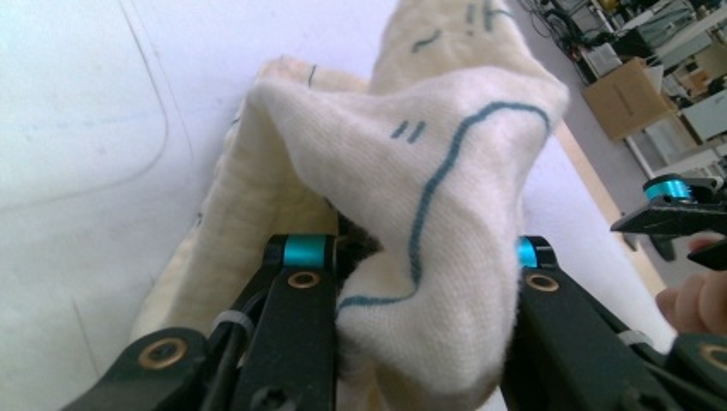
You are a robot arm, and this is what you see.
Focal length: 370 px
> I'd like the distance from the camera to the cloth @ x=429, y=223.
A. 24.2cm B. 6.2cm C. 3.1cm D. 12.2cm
B. 6.2cm
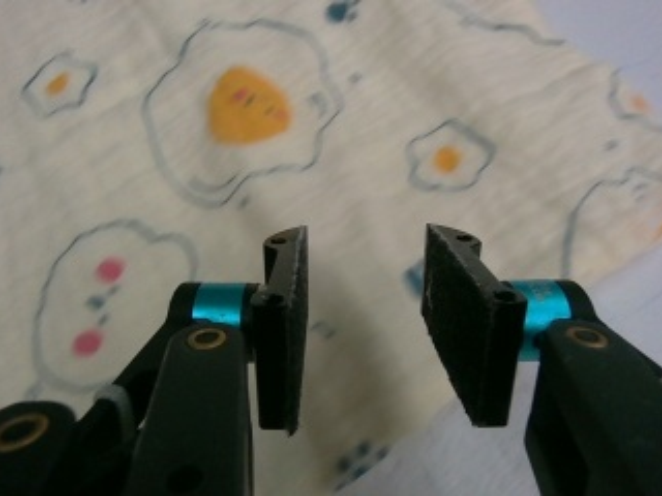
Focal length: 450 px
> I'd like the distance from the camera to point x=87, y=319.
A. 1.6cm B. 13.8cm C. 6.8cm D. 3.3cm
B. 13.8cm
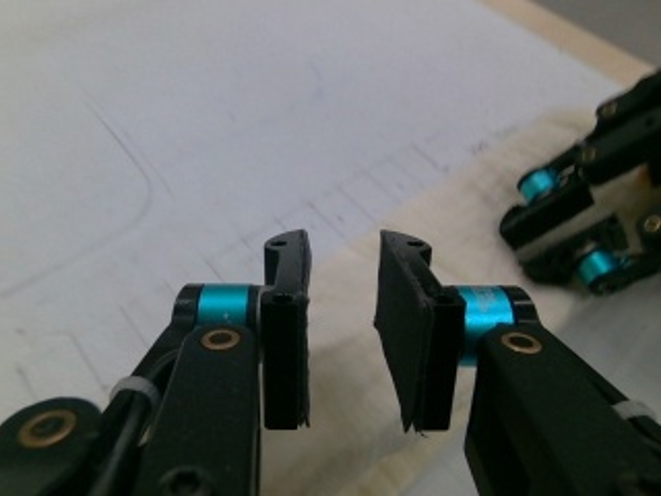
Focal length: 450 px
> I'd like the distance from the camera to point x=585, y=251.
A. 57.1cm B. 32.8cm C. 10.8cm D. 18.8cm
D. 18.8cm
